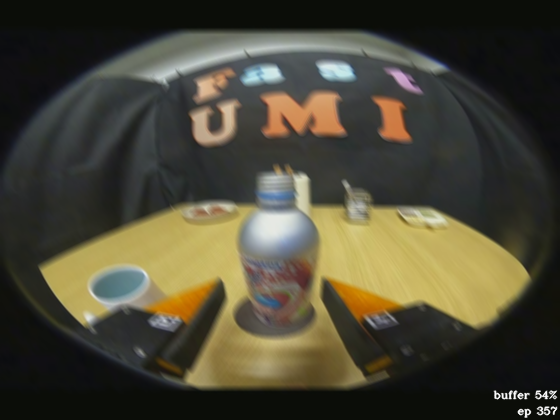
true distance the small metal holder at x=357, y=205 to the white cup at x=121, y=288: 606 mm
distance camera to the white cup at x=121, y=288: 159 mm
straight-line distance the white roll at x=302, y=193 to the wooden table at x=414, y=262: 374 mm
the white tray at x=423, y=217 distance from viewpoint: 516 mm
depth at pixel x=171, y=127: 824 mm
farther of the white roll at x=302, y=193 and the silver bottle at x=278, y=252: the white roll
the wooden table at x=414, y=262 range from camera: 313 mm
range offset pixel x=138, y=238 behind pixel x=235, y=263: 87 mm
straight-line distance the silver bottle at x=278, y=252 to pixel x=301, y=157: 721 mm
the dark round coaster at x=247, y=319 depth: 197 mm
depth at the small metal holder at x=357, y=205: 558 mm
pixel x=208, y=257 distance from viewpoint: 364 mm
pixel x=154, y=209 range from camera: 899 mm
